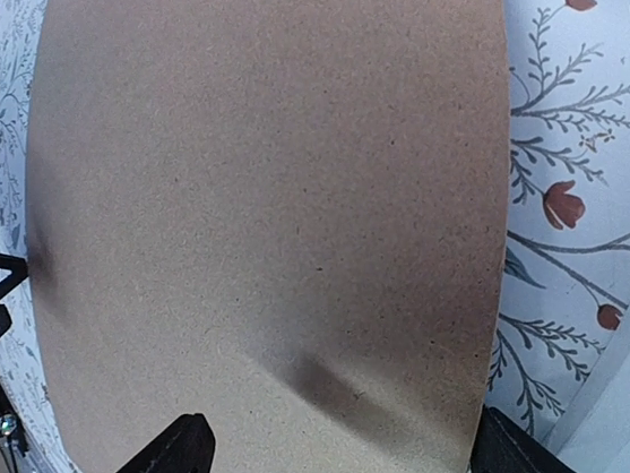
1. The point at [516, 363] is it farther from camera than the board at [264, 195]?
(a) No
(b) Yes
a
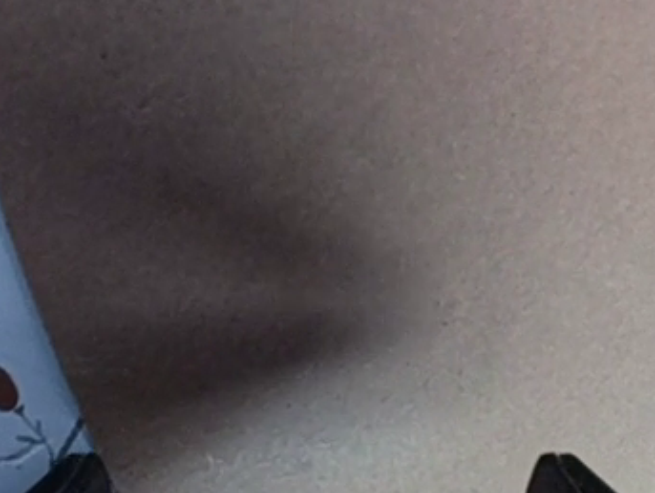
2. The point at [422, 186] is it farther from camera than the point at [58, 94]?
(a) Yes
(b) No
a
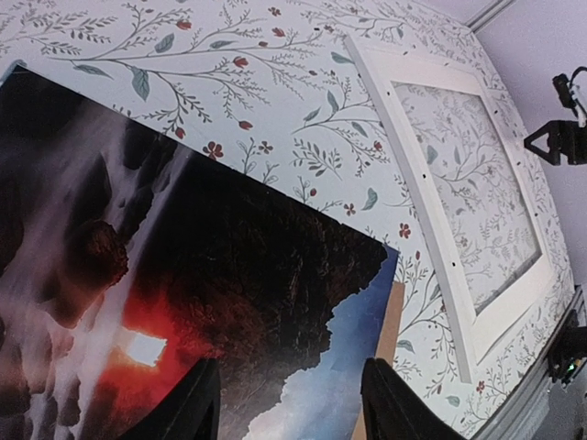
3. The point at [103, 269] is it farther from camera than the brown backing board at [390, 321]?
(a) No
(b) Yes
a
